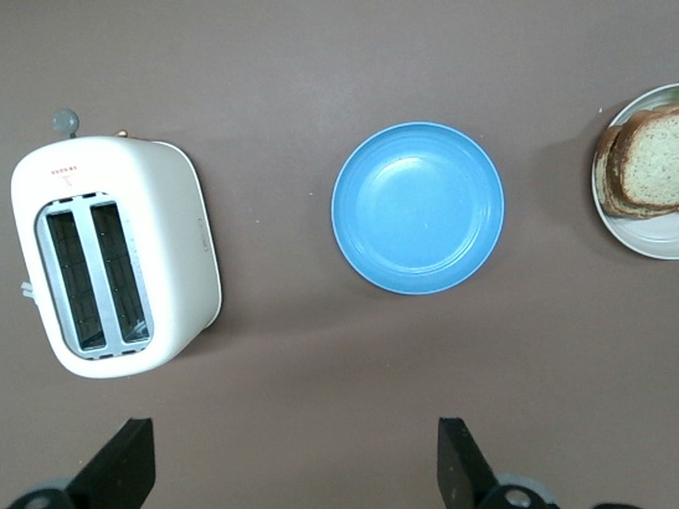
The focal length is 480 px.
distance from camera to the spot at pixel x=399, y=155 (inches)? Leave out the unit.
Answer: 22.1
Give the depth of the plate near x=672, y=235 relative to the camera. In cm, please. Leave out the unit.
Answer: 57.5
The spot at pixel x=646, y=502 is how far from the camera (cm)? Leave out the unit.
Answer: 63.7
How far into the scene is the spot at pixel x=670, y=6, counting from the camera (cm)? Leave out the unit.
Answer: 54.5
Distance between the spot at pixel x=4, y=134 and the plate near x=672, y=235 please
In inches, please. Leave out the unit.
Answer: 32.0
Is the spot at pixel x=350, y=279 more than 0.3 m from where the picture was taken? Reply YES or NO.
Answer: YES
